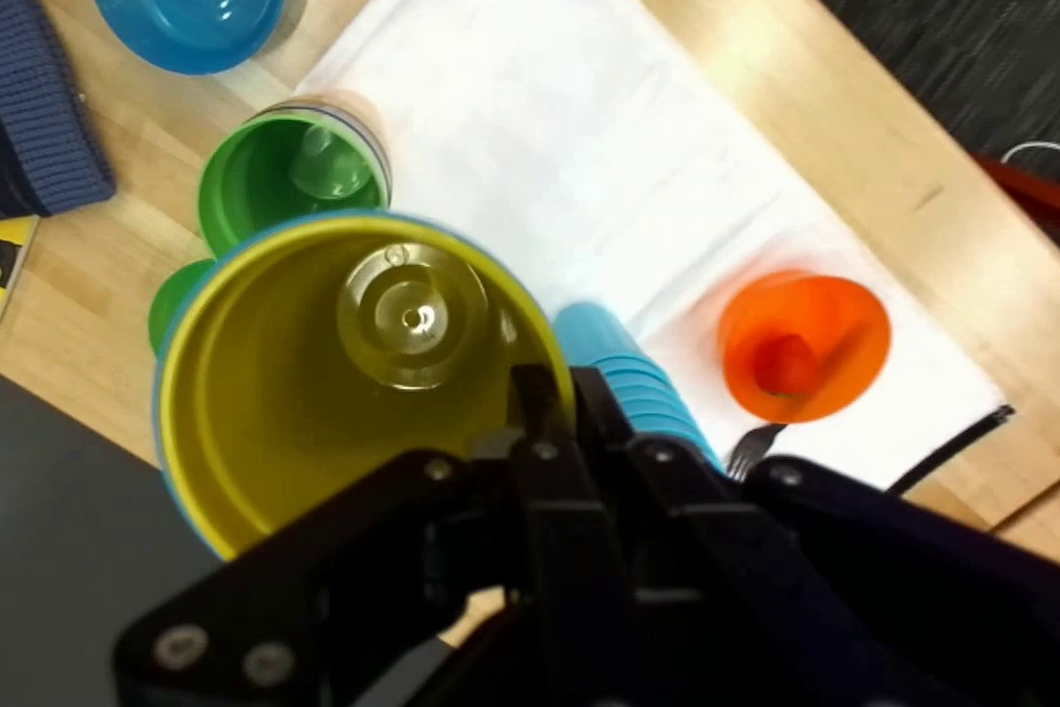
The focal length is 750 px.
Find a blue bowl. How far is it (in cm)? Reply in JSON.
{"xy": [194, 19], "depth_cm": 50.7}
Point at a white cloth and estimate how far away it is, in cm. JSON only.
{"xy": [574, 152], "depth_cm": 53.8}
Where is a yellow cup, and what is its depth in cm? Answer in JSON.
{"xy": [280, 422], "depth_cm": 21.5}
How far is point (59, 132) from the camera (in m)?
0.51
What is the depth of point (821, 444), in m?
0.63
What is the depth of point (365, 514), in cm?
10.7
